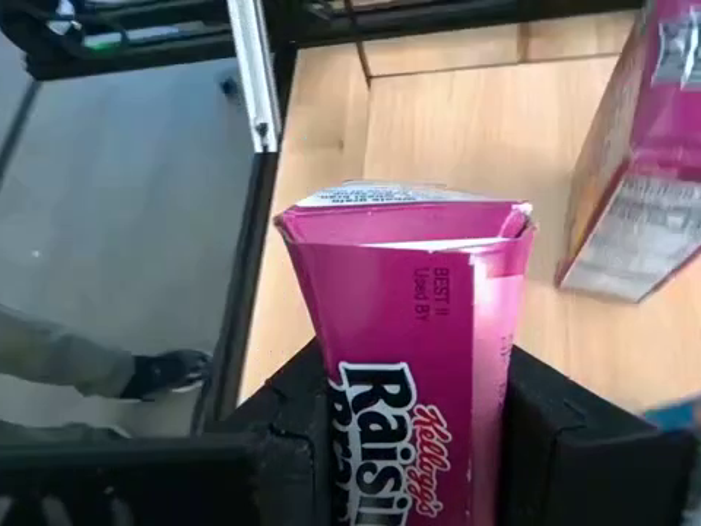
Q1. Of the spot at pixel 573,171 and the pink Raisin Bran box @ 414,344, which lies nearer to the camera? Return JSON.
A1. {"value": "pink Raisin Bran box @ 414,344"}

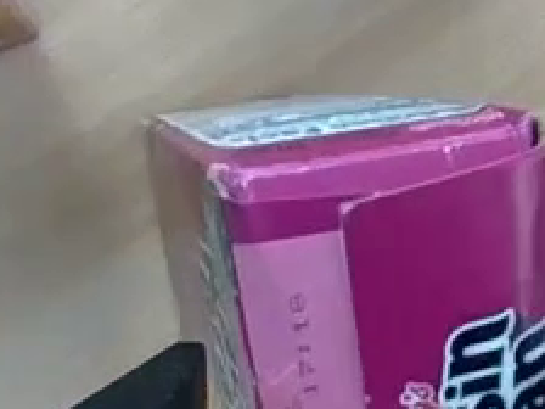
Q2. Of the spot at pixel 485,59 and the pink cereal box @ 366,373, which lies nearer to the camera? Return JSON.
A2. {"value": "pink cereal box @ 366,373"}

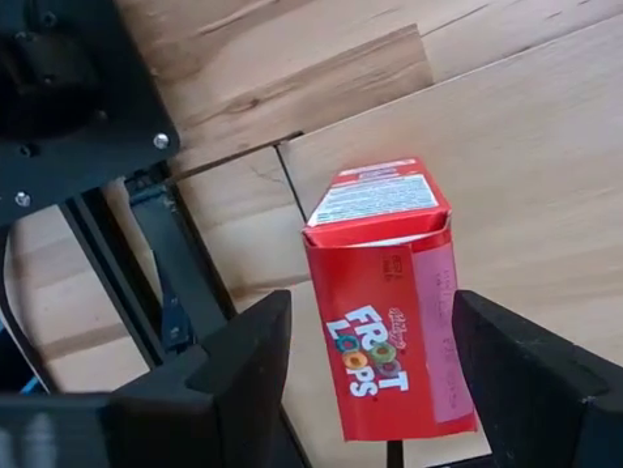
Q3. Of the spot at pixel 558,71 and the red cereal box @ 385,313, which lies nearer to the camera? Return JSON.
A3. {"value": "red cereal box @ 385,313"}

